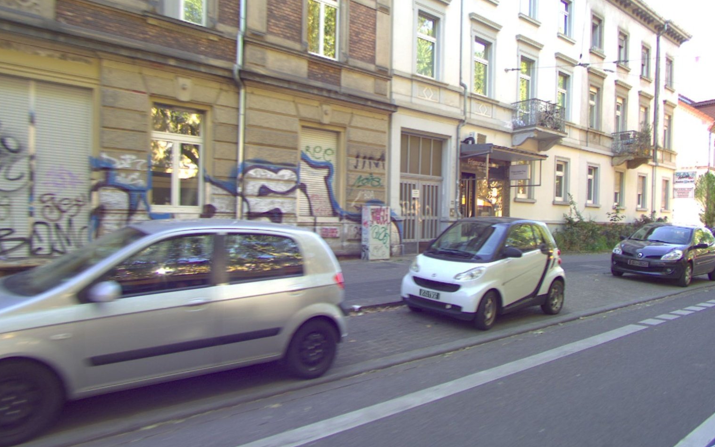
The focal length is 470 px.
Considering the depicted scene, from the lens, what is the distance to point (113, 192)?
29.8 feet

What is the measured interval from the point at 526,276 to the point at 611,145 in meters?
19.4

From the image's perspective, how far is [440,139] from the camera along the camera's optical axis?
15531 millimetres

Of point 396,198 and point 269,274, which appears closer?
point 269,274

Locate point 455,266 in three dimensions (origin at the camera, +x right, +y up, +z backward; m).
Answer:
(1.43, -0.60, -6.91)

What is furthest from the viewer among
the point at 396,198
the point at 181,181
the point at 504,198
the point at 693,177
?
the point at 693,177

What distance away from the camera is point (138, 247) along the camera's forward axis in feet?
12.0

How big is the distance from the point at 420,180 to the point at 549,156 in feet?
25.0

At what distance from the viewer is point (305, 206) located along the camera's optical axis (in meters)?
12.2

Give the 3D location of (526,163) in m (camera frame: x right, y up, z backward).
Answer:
(6.15, 2.11, -17.33)

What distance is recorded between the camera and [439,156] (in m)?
15.6

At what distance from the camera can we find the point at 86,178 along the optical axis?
29.7ft

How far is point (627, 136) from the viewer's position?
76.4 ft

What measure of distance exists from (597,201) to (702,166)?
56.1 feet

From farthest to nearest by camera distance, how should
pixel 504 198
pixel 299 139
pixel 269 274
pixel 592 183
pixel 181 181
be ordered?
pixel 592 183 > pixel 504 198 > pixel 299 139 > pixel 181 181 > pixel 269 274

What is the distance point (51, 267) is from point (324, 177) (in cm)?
919

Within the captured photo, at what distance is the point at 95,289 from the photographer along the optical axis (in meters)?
3.36

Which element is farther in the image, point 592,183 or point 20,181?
point 592,183

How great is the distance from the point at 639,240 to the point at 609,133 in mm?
12813

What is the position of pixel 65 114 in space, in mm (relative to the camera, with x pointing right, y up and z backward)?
(-5646, 2017, -8798)

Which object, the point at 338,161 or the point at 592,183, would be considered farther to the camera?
the point at 592,183

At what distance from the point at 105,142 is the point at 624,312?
32.8 ft

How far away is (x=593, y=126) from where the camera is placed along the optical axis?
21.9 meters
